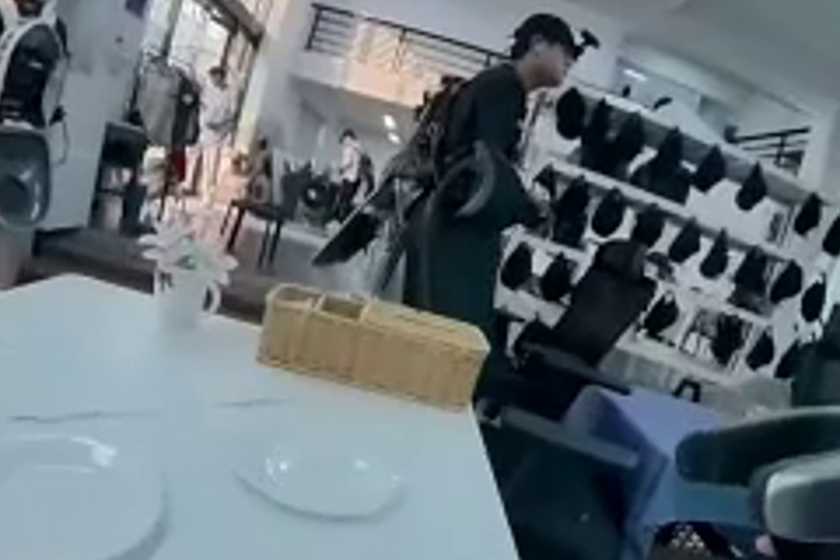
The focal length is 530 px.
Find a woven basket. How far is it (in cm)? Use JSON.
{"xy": [355, 341], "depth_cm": 71.4}
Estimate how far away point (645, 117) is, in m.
2.495
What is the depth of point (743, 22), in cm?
287.5
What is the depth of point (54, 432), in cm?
40.9
